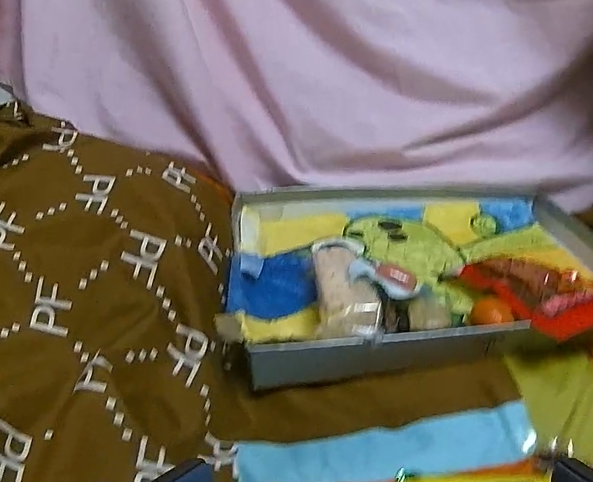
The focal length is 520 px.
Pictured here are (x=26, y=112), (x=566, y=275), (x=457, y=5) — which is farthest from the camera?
(x=457, y=5)

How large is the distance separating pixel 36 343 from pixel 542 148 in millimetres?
563

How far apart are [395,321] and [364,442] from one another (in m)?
0.089

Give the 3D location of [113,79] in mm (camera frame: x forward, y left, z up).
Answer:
(504, 192, 171)

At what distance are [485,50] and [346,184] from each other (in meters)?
0.230

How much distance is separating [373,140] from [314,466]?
1.175 feet

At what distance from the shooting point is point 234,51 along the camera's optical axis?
52.4 cm

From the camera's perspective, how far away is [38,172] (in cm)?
35.2

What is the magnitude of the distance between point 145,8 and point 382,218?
333 mm

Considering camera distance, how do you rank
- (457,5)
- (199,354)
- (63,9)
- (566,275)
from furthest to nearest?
(457,5), (63,9), (566,275), (199,354)

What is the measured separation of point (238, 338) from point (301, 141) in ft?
0.914

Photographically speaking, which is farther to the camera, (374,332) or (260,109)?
(260,109)

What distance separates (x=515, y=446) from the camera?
29.3 centimetres

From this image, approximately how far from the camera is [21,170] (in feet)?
1.140

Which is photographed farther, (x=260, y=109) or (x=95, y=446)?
(x=260, y=109)

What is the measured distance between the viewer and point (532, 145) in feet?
1.892

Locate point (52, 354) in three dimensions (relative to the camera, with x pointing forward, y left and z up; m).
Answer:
(0.281, 0.147, -0.060)

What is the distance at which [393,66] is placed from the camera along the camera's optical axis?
1.775ft

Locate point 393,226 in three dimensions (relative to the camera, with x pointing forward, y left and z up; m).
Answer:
(0.531, -0.098, 0.015)

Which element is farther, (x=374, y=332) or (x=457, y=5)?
(x=457, y=5)

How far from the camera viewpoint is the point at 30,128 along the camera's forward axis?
1.203ft

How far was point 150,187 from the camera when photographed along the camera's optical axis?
37.3cm

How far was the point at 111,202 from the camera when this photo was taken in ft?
1.163
